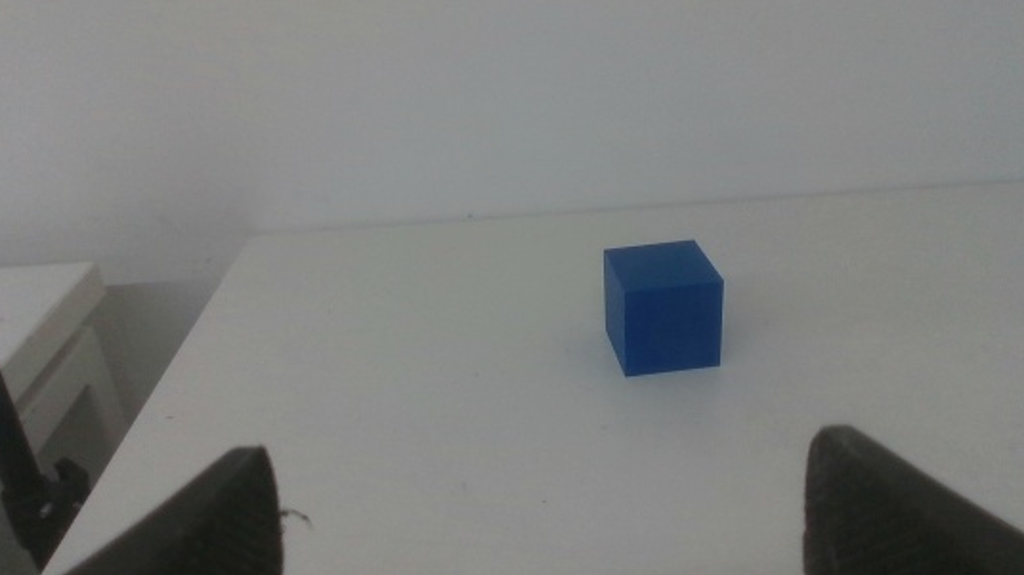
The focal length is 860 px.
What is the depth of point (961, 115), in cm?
62.0
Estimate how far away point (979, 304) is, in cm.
48.7
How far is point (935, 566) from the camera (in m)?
0.086
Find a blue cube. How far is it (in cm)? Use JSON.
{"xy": [663, 285], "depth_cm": 42.0}
